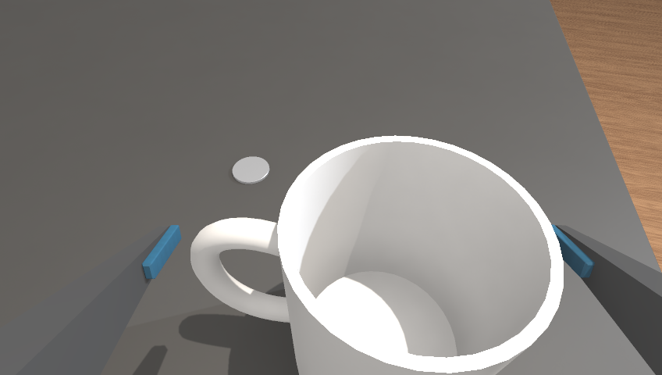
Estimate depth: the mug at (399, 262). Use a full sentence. The mug at (399, 262) lies at roughly 17.8 centimeters from the camera.
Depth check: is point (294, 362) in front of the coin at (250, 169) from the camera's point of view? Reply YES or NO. YES.
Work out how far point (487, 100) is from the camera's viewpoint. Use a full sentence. From the lens, point (487, 100) is about 30.3 centimeters away.
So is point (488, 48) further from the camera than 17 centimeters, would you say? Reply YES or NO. YES.
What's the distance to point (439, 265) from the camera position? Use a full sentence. The distance between the lens and point (439, 265) is 16.1 centimeters.
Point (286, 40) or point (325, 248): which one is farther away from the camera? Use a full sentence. Measured from the camera, the farther of point (286, 40) and point (325, 248) is point (286, 40).
